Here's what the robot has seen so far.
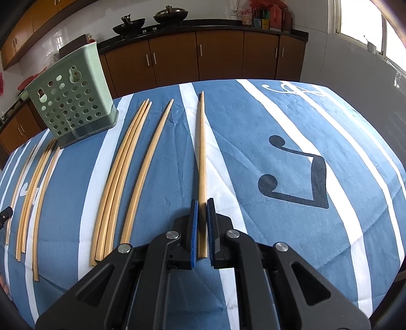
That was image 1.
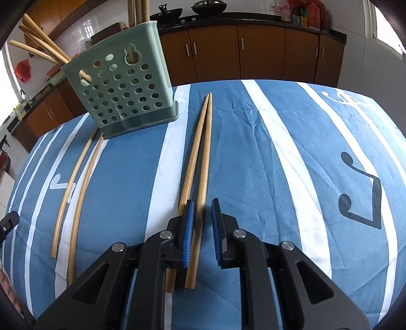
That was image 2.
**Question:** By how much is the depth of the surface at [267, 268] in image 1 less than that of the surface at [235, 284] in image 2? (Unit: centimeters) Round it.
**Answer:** 3 cm

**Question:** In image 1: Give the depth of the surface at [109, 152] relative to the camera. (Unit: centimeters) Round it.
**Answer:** approximately 18 cm

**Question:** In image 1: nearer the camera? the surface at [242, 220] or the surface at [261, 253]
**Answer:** the surface at [261, 253]

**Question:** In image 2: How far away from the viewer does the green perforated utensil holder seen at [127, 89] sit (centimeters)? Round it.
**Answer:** approximately 16 cm

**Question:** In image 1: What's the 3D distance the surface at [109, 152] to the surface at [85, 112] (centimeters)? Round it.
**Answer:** approximately 9 cm

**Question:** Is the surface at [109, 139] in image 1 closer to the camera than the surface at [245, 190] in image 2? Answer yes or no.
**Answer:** no

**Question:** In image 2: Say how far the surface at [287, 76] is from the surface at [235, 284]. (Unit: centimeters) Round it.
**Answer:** approximately 157 cm

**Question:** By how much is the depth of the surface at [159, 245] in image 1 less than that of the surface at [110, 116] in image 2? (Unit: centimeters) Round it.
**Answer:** 13 cm

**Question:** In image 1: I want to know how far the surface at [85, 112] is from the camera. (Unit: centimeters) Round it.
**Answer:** approximately 18 cm

